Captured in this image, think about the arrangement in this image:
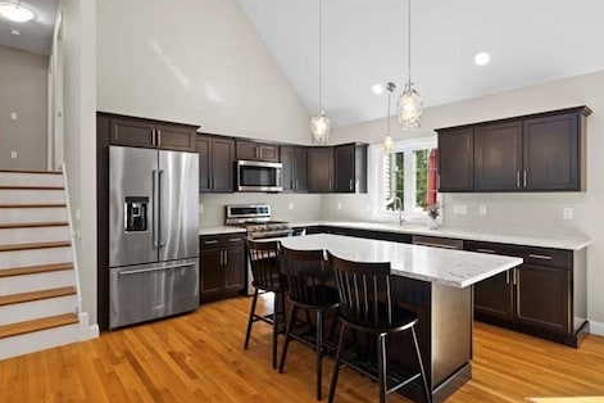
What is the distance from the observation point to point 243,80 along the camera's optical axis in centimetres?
555

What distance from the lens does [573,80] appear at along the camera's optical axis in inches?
144

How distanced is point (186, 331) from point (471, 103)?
4.38 metres

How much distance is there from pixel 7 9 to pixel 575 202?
7962 millimetres

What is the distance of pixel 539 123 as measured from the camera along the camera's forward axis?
360 centimetres

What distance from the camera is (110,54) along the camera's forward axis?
424 centimetres

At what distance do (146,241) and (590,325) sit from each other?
15.5 feet

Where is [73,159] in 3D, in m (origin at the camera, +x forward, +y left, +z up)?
(3.86, 2.58, 0.47)

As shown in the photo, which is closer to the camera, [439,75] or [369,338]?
[369,338]

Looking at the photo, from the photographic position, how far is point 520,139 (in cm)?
375

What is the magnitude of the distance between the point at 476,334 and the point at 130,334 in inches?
139

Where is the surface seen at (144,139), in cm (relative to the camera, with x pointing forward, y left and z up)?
(385, 177, 70)

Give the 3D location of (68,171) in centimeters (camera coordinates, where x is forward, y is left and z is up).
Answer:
(429, 293, 38)

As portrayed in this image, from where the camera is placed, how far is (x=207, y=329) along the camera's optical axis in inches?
144

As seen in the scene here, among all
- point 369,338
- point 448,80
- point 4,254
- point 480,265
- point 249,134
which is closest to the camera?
point 480,265

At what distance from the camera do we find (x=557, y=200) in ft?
12.5

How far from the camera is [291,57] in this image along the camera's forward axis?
5.68m

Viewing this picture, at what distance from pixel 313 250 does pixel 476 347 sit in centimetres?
200

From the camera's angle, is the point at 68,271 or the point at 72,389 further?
the point at 68,271

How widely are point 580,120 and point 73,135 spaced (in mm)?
5281

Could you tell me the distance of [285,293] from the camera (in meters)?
3.19

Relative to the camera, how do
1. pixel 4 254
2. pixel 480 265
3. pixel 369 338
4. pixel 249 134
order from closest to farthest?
pixel 480 265
pixel 369 338
pixel 4 254
pixel 249 134

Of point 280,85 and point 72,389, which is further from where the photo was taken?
point 280,85
